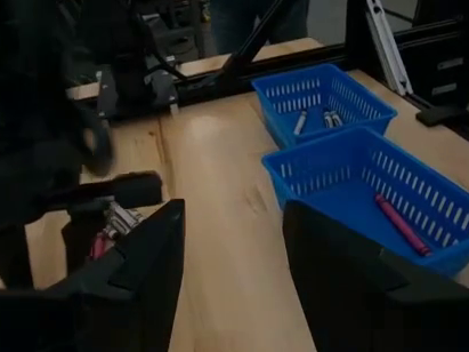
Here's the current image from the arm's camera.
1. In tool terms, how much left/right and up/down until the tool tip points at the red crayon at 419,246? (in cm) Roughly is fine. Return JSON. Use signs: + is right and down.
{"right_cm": 16, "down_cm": 12}
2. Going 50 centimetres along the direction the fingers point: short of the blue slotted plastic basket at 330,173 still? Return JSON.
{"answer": false}
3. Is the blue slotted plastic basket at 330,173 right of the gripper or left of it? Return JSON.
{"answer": "right"}
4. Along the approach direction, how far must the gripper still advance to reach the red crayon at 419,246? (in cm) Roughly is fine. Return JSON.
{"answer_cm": 16}
